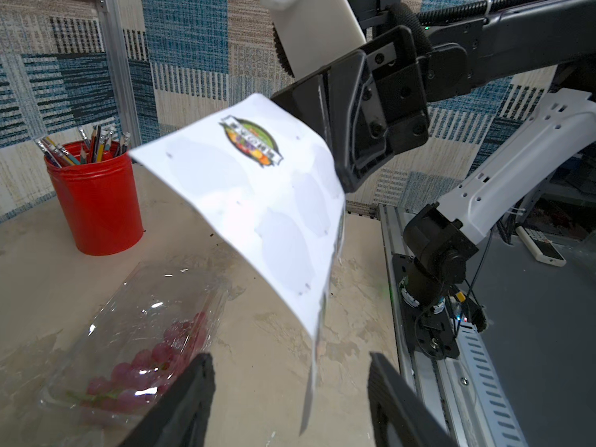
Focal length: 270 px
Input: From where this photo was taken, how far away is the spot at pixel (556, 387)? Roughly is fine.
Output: Approx. 37cm
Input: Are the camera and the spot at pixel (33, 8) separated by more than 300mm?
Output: Yes
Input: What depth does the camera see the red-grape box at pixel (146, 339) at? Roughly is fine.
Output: Approx. 34cm
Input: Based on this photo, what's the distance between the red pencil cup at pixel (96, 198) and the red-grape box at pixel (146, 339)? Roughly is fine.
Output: Approx. 21cm
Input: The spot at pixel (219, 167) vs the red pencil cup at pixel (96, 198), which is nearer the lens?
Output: The spot at pixel (219, 167)
